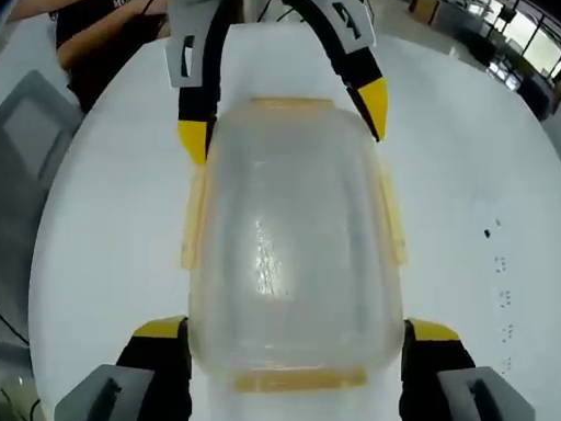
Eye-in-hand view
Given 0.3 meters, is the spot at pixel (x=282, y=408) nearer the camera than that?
yes
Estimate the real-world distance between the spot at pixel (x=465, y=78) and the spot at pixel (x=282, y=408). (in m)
Looks like 0.679 meters.
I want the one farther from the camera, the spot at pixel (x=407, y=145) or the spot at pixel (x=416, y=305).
That's the spot at pixel (x=407, y=145).
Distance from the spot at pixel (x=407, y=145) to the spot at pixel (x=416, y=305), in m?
Close to 0.177 meters.
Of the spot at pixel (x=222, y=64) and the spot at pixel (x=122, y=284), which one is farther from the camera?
The spot at pixel (x=222, y=64) is further.
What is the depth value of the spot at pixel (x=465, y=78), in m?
0.351 meters from the camera.
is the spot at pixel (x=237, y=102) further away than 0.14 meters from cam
yes
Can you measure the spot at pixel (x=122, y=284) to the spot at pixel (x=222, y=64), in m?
roughly 0.332 meters
